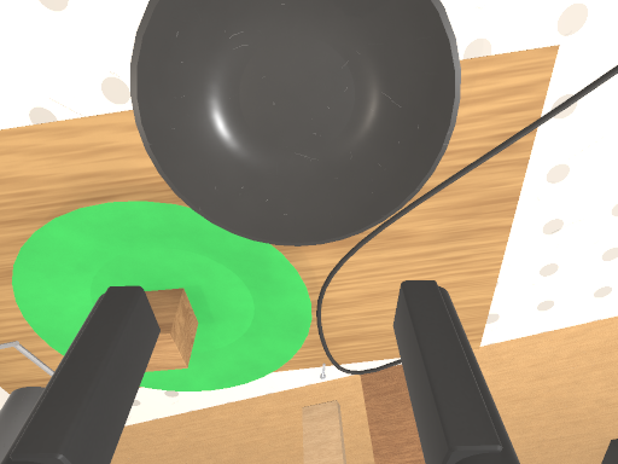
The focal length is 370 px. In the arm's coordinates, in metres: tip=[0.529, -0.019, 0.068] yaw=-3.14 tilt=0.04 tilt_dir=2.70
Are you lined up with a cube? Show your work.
Cube: at (173, 329)
Spot straight below the gripper: (282, 100)
Error right in the picture ≈ -0.097 m
Error up in the picture ≈ -0.164 m
Picture right, in the arm's axes = (cos(yaw), sin(yaw)) = (cos(-3.14), sin(-3.14)) = (-1.000, -0.002)
Picture up, in the arm's axes = (-sin(yaw), cos(yaw)) = (0.002, -1.000)
Move = error right × picture right + error up × picture up = -0.097 × (-1.000, -0.002) + (-0.164) × (0.002, -1.000) = (0.097, 0.164) m
New position = tip + move = (0.529, -0.019) + (0.097, 0.164) = (0.626, 0.145) m
Length of the move = √(0.097² + 0.164²) = 0.191 m
Lined up (within 0.02 m)? 0.191 ≥ 0.02, so no
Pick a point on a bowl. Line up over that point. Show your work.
Bowl: at (295, 109)
Spot straight below the gripper: (282, 100)
Error right in the picture ≈ 0.007 m
Error up in the picture ≈ -0.006 m
Picture right, in the arm's axes = (cos(yaw), sin(yaw)) = (cos(-3.14), sin(-3.14)) = (-1.000, -0.002)
Picture up, in the arm's axes = (-sin(yaw), cos(yaw)) = (0.002, -1.000)
Move = error right × picture right + error up × picture up = 0.007 × (-1.000, -0.002) + (-0.006) × (0.002, -1.000) = (-0.007, 0.006) m
New position = tip + move = (0.529, -0.019) + (-0.007, 0.006) = (0.522, -0.013) m
Length of the move = √((-0.007)² + 0.006²) = 0.009 m
Lined up already (within 0.02 m)? 0.009 < 0.02, so yes
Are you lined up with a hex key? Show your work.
Hex key: at (28, 355)
Spot straight below the gripper: (282, 100)
Error right in the picture ≈ -0.275 m
Error up in the picture ≈ -0.250 m
Picture right, in the arm's axes = (cos(yaw), sin(yaw)) = (cos(-3.14), sin(-3.14)) = (-1.000, -0.002)
Picture up, in the arm's axes = (-sin(yaw), cos(yaw)) = (0.002, -1.000)
Move = error right × picture right + error up × picture up = -0.275 × (-1.000, -0.002) + (-0.250) × (0.002, -1.000) = (0.275, 0.251) m
New position = tip + move = (0.529, -0.019) + (0.275, 0.251) = (0.804, 0.232) m
Length of the move = √(0.275² + 0.251²) = 0.372 m
Lined up (within 0.02 m)? 0.372 ≥ 0.02, so no
